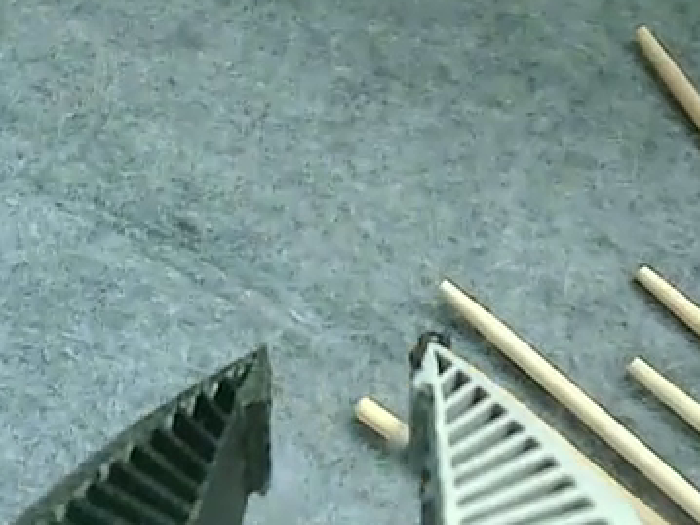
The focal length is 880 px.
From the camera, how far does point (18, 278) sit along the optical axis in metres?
0.230

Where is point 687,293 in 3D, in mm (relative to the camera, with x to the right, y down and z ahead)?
(92, 8, 248)

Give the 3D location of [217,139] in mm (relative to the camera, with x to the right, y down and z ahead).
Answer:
(-39, -36, 255)

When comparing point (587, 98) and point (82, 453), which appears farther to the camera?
point (587, 98)

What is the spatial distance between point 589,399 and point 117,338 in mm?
122

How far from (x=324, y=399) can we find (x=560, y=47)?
0.454 feet

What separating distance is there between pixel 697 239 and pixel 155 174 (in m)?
0.155

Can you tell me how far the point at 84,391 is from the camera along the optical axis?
0.219 m

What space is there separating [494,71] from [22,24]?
147 millimetres

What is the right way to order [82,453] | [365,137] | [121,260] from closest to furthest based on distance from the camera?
[82,453]
[121,260]
[365,137]

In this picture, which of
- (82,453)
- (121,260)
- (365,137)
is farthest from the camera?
(365,137)

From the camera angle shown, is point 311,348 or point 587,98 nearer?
point 311,348

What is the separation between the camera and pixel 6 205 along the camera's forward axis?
239 mm

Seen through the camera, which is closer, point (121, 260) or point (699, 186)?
point (121, 260)

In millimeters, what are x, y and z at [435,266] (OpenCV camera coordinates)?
(24, 1, 245)

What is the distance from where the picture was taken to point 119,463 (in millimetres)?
104

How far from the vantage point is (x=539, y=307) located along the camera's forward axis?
242 millimetres

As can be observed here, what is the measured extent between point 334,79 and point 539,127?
6.3 centimetres

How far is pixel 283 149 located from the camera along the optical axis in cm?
25.6

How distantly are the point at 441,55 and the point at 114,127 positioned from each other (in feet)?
0.339

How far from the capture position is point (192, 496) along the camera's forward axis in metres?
0.106

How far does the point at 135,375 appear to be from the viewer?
0.223 meters

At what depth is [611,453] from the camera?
227mm
